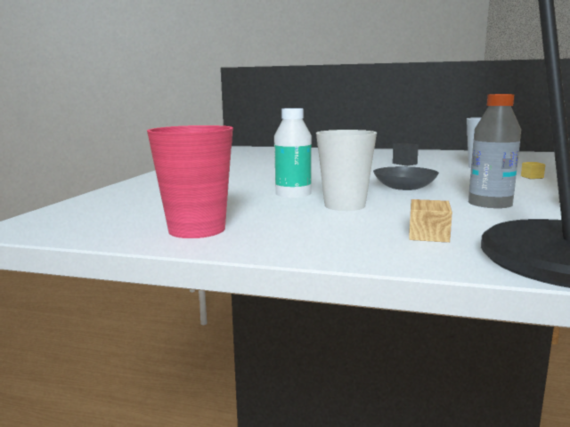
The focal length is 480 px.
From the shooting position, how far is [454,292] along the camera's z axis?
385mm

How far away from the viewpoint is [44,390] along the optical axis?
1719 mm

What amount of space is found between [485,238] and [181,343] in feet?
5.823

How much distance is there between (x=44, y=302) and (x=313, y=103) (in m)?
1.929

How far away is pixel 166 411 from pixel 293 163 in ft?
4.098

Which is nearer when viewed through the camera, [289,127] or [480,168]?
[480,168]

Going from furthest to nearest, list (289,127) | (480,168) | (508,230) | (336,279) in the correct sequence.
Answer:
(289,127)
(480,168)
(508,230)
(336,279)

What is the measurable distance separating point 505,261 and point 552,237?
0.069 meters

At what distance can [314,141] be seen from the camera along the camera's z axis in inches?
47.58

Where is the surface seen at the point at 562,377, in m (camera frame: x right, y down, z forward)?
(1.007, 0.596, 1.750)

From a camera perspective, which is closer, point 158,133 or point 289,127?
point 158,133

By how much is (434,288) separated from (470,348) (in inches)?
38.00

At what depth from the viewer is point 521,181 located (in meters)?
0.763

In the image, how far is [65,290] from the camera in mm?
2570

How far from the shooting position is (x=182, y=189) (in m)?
0.485

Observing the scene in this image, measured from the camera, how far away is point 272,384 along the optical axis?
1426 mm

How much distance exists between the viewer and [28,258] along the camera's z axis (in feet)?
1.615

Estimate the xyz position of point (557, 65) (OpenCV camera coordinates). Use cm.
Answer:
(23.6, -12.9, 41.8)

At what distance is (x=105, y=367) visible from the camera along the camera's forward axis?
73.03 inches

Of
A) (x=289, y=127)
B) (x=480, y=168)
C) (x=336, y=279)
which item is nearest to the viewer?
(x=336, y=279)

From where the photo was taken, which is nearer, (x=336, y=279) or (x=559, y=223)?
(x=336, y=279)

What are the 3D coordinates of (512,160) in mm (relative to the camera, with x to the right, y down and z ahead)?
(280, -65, 592)

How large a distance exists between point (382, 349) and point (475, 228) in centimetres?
85.6
